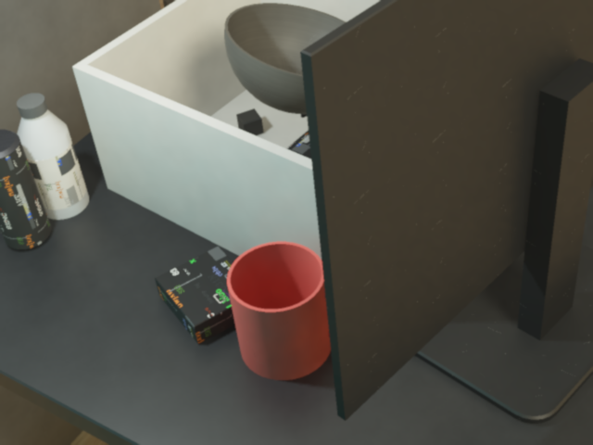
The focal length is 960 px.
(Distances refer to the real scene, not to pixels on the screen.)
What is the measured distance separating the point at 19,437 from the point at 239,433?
0.87 metres

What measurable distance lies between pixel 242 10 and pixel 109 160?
0.749 feet

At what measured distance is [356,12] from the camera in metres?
1.12

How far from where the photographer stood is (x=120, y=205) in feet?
3.63

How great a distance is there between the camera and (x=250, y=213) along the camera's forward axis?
96.2 cm

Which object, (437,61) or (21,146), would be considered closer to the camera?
(437,61)

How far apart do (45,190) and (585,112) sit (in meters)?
0.60

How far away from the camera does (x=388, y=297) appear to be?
690 mm

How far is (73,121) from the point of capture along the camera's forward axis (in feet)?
4.84

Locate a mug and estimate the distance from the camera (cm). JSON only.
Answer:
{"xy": [284, 330], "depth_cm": 84.9}

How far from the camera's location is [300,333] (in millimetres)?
858

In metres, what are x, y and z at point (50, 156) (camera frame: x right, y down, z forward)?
(-0.268, -0.072, 1.040)

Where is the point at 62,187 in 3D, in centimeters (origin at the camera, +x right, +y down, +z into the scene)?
(-26.2, -3.9, 107.1)

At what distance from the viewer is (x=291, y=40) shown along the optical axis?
1082 millimetres

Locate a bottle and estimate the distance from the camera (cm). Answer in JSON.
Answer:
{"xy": [51, 158], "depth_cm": 104.3}

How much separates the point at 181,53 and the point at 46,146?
0.20 m

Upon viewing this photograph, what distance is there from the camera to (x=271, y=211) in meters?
0.94

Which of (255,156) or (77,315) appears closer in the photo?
(255,156)
